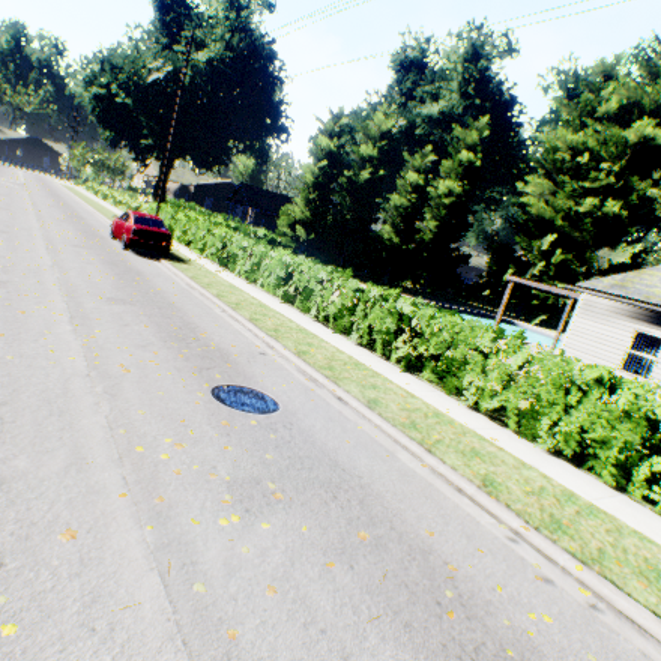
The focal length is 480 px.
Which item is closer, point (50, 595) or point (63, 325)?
point (50, 595)

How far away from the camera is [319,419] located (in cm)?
776

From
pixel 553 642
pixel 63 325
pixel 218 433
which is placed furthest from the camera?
pixel 63 325

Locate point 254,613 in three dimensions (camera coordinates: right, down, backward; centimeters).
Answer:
(-58, 213, -358)

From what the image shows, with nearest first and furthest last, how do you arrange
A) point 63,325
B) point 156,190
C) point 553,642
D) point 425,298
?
point 553,642 < point 63,325 < point 425,298 < point 156,190

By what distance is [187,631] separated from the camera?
127 inches

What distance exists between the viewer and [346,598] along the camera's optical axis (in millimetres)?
4041

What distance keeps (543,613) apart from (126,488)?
4.13 meters

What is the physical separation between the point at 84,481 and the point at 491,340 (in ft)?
29.4

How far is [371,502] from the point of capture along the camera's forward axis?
225 inches

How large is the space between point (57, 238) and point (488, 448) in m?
17.6

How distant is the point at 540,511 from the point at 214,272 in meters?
16.3

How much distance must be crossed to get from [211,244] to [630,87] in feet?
123

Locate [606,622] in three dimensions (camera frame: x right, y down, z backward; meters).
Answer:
(2.64, 2.83, -4.89)

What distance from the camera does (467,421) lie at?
382 inches

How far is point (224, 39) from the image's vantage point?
43437 millimetres

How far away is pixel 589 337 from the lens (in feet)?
59.7

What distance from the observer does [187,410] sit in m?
6.59

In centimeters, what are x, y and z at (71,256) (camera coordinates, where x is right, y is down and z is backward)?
(-865, -247, -1531)

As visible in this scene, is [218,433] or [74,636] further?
[218,433]

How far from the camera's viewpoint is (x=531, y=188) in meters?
46.4

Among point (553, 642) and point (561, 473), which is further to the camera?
point (561, 473)

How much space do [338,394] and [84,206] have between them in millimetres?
36901
